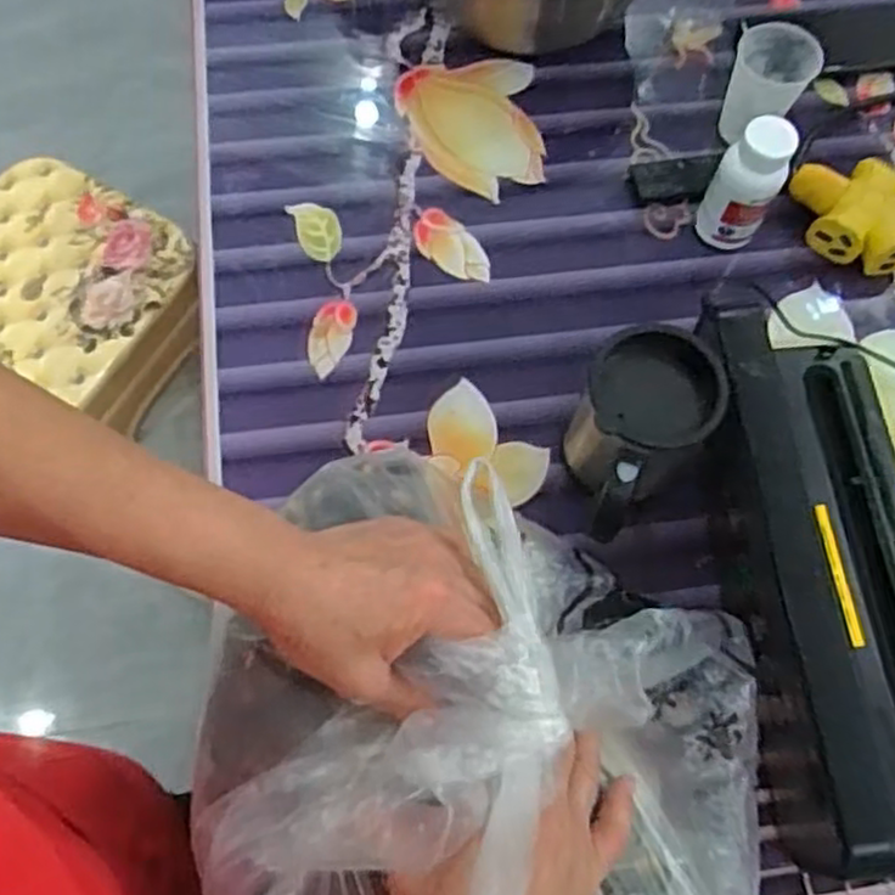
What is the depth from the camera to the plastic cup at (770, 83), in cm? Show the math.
Edges: (761, 23), (731, 145)
True size parallel to the image plane ≈ 10.6 cm
Apparent size = √((761 - 731)² + (145 - 23)²) = 126 px
Focal length ≈ 850 px
Depth = focal length · true size / apparent size = 850 · 10.6 / 126 = 71.5 cm
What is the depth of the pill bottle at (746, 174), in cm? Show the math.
Edges: (781, 116), (714, 248)
True size parallel to the image plane ≈ 11.5 cm
Apparent size = √((781 - 714)² + (248 - 116)²) = 148 px
Depth = focal length · true size / apparent size = 850 · 11.5 / 148 = 66.0 cm
